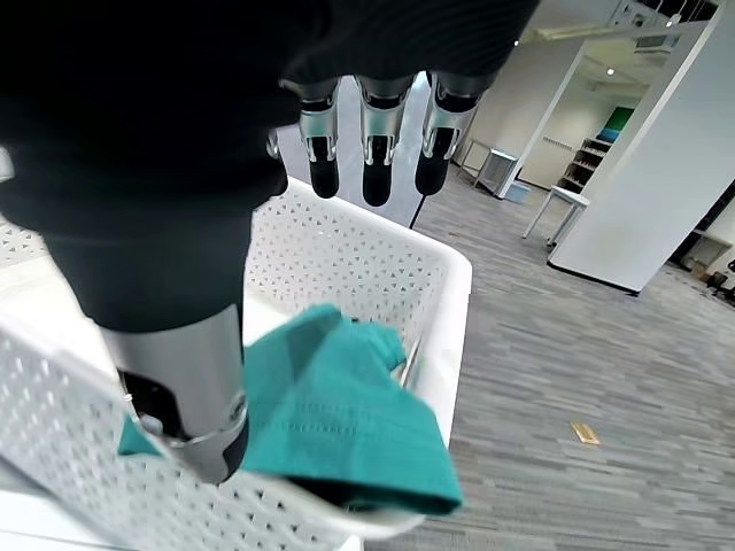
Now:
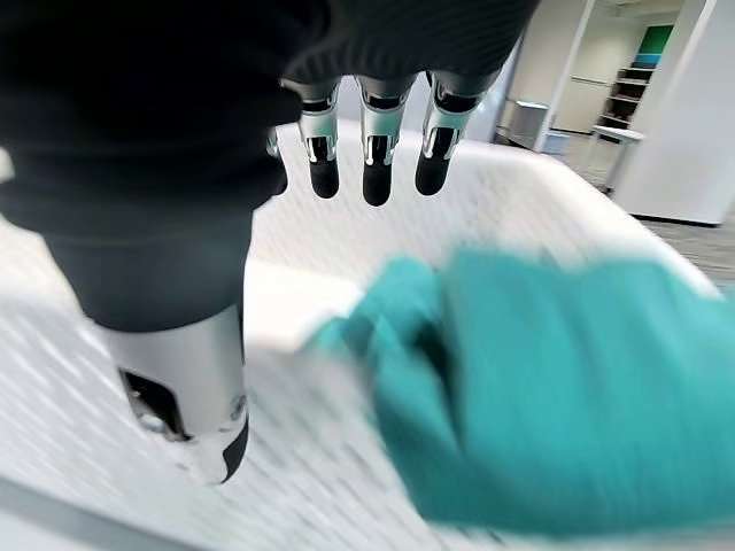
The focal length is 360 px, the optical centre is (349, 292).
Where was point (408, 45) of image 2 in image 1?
on the gripper
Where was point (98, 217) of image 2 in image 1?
on the gripper
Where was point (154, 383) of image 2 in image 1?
on the gripper
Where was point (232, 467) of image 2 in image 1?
on the gripper
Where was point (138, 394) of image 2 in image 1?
on the gripper
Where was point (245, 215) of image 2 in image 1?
on the gripper
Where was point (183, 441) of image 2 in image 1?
on the gripper
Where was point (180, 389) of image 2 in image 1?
on the gripper
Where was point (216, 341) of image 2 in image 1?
on the gripper
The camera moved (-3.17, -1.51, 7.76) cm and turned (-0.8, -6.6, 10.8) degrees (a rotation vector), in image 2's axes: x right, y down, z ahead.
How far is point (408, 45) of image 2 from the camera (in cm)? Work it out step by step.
Same point in image 1: it moves with the camera, so can't triangulate
Depth by eye ≈ 6.8 cm
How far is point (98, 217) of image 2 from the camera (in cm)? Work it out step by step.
Same point in image 1: it moves with the camera, so can't triangulate
Depth by eye ≈ 5.0 cm
